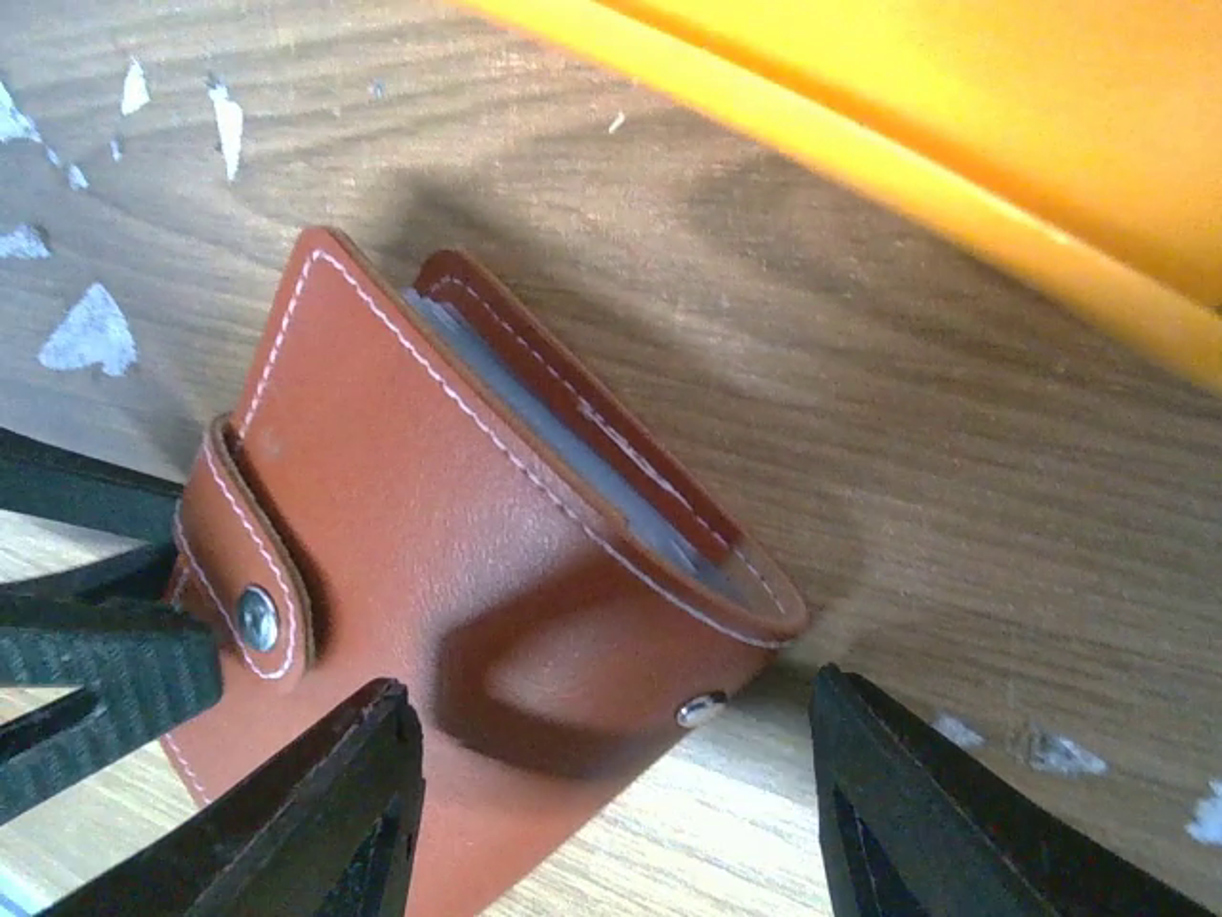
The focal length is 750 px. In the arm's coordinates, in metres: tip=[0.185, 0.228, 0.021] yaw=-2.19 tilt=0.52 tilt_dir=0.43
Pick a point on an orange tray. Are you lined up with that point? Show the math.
Orange tray: pixel (1045, 132)
Where the gripper would land: (617, 718)
Gap right in the picture: about 0.042 m
Gap up in the picture: about 0.068 m
Picture right, in the arm's axes = (cos(yaw), sin(yaw)) = (cos(-2.19), sin(-2.19)) = (-0.580, -0.814)
Picture up, in the arm's axes = (-sin(yaw), cos(yaw)) = (0.814, -0.580)
Move = gap right * picture right + gap up * picture up = 0.042 * (-0.580, -0.814) + 0.068 * (0.814, -0.580) = (0.031, -0.074) m
Goal = tip + move = (0.185, 0.228) + (0.031, -0.074) = (0.216, 0.154) m
Length of the move = sqrt(0.031^2 + (-0.074)^2) = 0.080 m
Lined up (within 0.02 m)? 0.080 >= 0.02, so no
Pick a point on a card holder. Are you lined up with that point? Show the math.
Card holder: pixel (388, 516)
Where the gripper would land: (617, 718)
Gap right in the picture: about -0.029 m
Gap up in the picture: about 0.025 m
Picture right, in the arm's axes = (cos(yaw), sin(yaw)) = (cos(-2.19), sin(-2.19)) = (-0.580, -0.814)
Picture up, in the arm's axes = (-sin(yaw), cos(yaw)) = (0.814, -0.580)
Move = gap right * picture right + gap up * picture up = -0.029 * (-0.580, -0.814) + 0.025 * (0.814, -0.580) = (0.037, 0.009) m
Goal = tip + move = (0.185, 0.228) + (0.037, 0.009) = (0.222, 0.237) m
Length of the move = sqrt(0.037^2 + 0.009^2) = 0.038 m
Lined up (within 0.02 m)? 0.038 >= 0.02, so no
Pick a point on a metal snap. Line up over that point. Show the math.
Metal snap: pixel (256, 610)
Where the gripper would land: (617, 718)
Gap right in the picture: about -0.054 m
Gap up in the picture: about 0.008 m
Picture right, in the arm's axes = (cos(yaw), sin(yaw)) = (cos(-2.19), sin(-2.19)) = (-0.580, -0.814)
Picture up, in the arm's axes = (-sin(yaw), cos(yaw)) = (0.814, -0.580)
Move = gap right * picture right + gap up * picture up = -0.054 * (-0.580, -0.814) + 0.008 * (0.814, -0.580) = (0.038, 0.039) m
Goal = tip + move = (0.185, 0.228) + (0.038, 0.039) = (0.223, 0.267) m
Length of the move = sqrt(0.038^2 + 0.039^2) = 0.054 m
Lined up before the move (within 0.02 m)? 0.054 >= 0.02, so no
